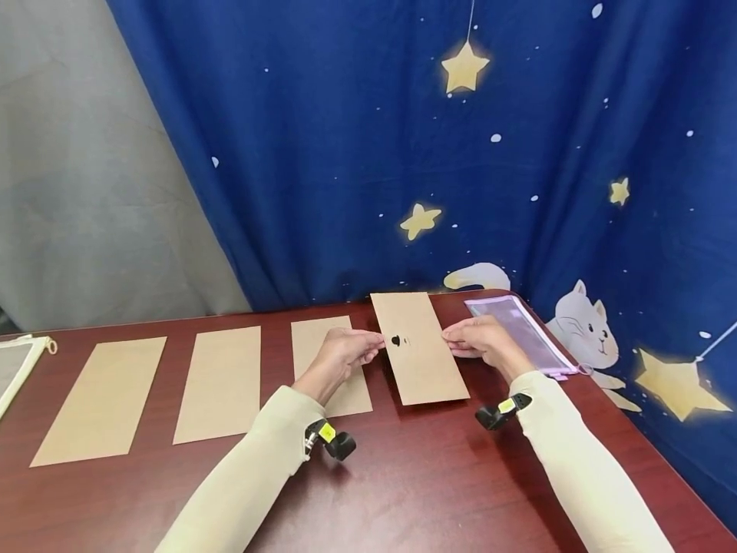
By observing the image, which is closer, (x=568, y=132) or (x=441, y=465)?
(x=441, y=465)

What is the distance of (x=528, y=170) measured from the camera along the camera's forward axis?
0.600 meters

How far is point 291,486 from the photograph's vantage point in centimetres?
44.4

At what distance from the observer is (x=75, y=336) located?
2.012ft

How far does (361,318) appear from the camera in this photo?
693 mm

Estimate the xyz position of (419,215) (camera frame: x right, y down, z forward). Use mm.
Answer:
(85, -113, 607)

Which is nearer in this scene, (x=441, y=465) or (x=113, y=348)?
(x=441, y=465)

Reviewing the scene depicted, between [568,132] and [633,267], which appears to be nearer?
[633,267]

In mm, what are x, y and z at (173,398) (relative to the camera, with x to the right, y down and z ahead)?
(-282, 197, 526)

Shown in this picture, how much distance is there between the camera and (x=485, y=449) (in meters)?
0.499

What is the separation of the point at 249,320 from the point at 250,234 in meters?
0.208

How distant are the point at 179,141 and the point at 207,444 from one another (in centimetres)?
43.3

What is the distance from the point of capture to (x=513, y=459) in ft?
1.517

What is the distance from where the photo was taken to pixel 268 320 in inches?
26.54

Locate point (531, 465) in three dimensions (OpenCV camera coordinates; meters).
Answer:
(0.199, 0.256, 0.443)

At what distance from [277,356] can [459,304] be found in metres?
0.377

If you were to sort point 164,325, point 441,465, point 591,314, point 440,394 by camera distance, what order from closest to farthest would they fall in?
point 441,465 → point 440,394 → point 591,314 → point 164,325

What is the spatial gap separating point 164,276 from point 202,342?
0.455 feet

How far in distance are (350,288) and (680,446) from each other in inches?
21.20

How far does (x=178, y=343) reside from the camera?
618 millimetres

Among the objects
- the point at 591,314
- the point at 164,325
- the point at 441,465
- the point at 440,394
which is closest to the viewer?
the point at 441,465

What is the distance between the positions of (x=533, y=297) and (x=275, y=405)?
22.42 inches

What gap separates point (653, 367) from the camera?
48.1cm
